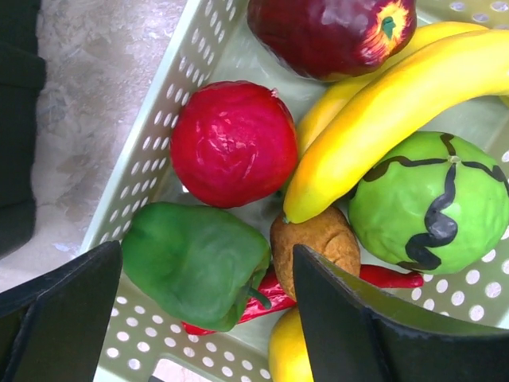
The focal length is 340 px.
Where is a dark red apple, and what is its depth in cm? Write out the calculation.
Position in the image: (332, 39)
Endpoints: (258, 40), (409, 40)
Size in pixels = 409 − 258 = 151 px
Physical size ≈ 7.5 cm
Depth = focal length × physical size ÷ size in pixels = 340 × 7.5 ÷ 151 = 16.9 cm
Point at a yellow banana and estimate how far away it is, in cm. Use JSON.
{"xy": [482, 63], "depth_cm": 16.2}
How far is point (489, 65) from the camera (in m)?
0.16
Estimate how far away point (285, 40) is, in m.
0.17
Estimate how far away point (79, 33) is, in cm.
24.3
